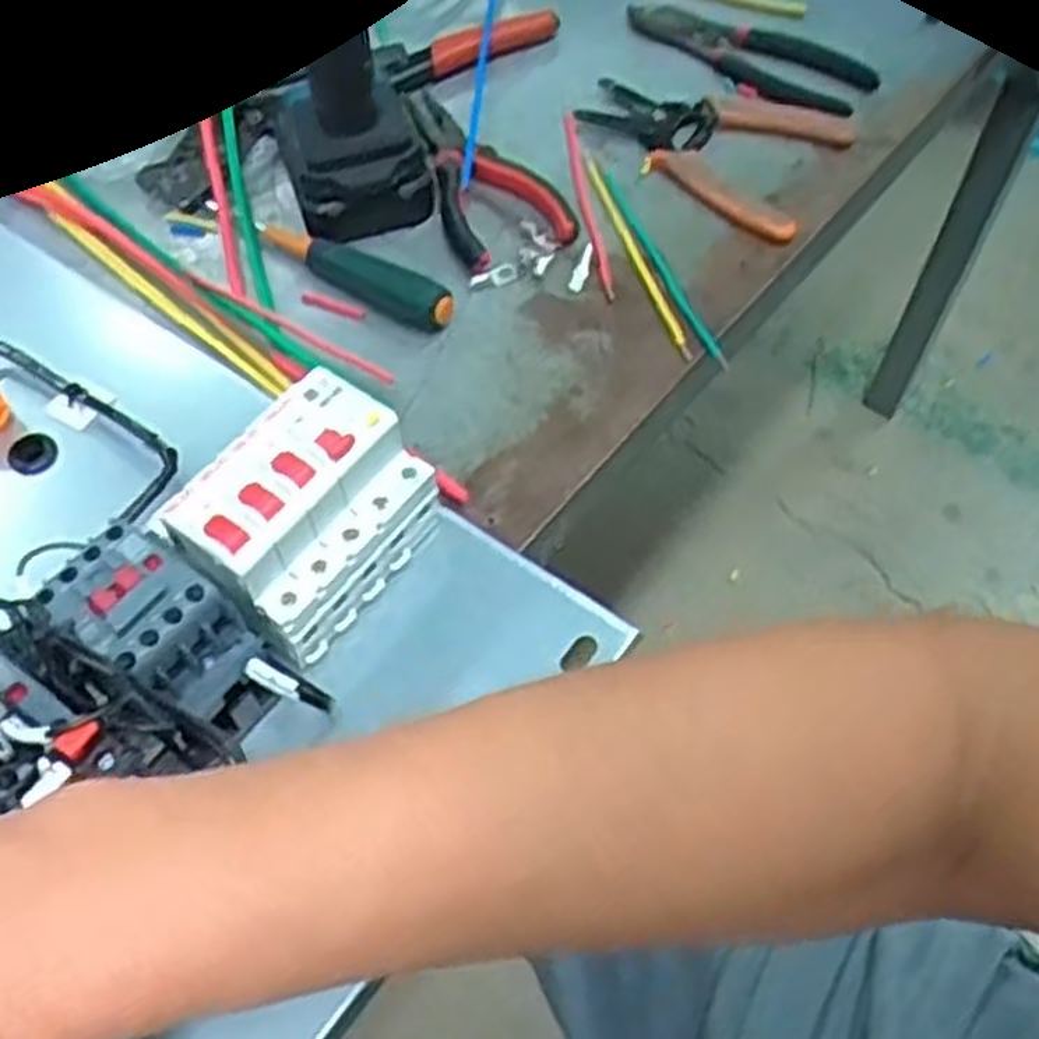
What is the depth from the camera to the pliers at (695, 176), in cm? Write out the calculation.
Opposite edges: (576, 110), (794, 236)
Actual size across the line of sight ≈ 14.6 cm
Apparent size = sqrt((794 - 576)^2 + (236 - 110)^2) = 252 px
Focal length ≈ 1110 px
Depth = focal length * actual size / apparent size = 1110 * 14.6 / 252 = 64.3 cm
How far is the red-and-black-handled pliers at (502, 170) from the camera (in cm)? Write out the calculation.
Opposite edges: (423, 90), (477, 273)
Actual size across the line of sight ≈ 10.7 cm
Apparent size = sqrt((477 - 423)^2 + (273 - 90)^2) = 191 px
Depth = focal length * actual size / apparent size = 1110 * 10.7 / 191 = 62.2 cm
